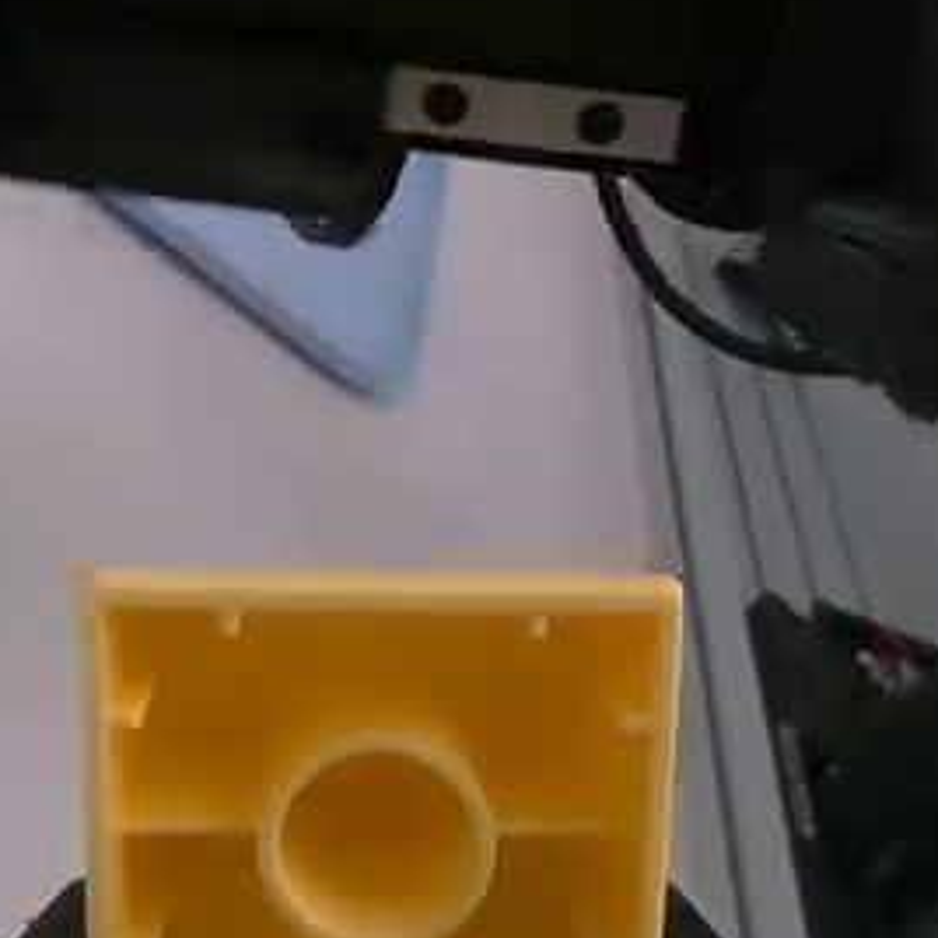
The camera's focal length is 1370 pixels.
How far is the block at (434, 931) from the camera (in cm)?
8.0
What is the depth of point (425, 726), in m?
0.078
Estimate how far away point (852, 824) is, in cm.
48.1
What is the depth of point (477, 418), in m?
0.599
